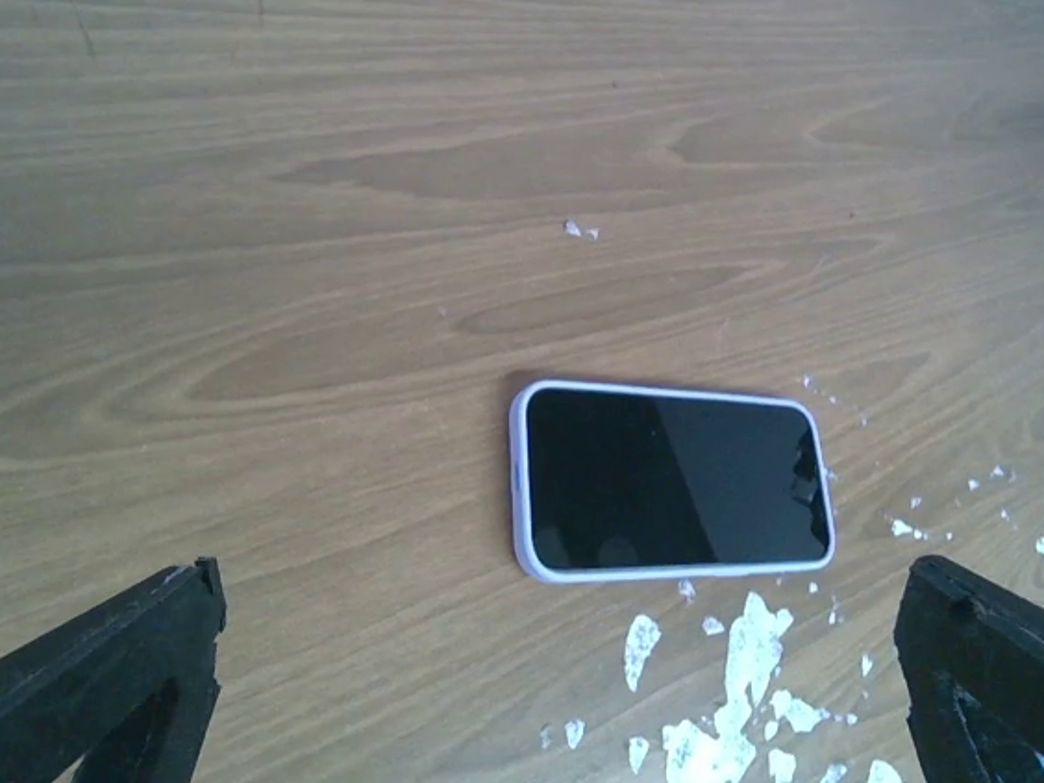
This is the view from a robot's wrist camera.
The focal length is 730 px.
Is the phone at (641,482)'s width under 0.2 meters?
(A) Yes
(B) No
A
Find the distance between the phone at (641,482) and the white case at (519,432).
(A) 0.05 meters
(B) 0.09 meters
A
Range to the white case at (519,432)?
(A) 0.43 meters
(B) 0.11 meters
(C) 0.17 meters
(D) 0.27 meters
D
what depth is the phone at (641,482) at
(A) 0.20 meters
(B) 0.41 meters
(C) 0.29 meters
C
